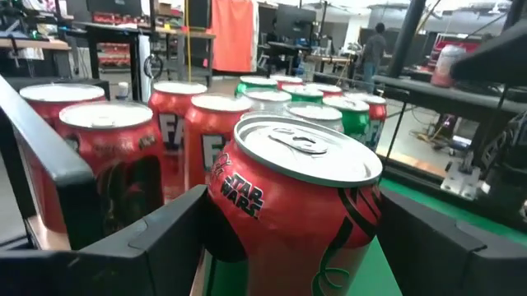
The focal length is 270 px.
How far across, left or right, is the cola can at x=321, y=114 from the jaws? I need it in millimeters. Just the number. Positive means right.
+41
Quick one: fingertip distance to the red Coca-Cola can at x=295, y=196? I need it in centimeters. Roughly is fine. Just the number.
3
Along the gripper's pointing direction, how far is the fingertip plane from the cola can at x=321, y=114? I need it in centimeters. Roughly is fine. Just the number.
14
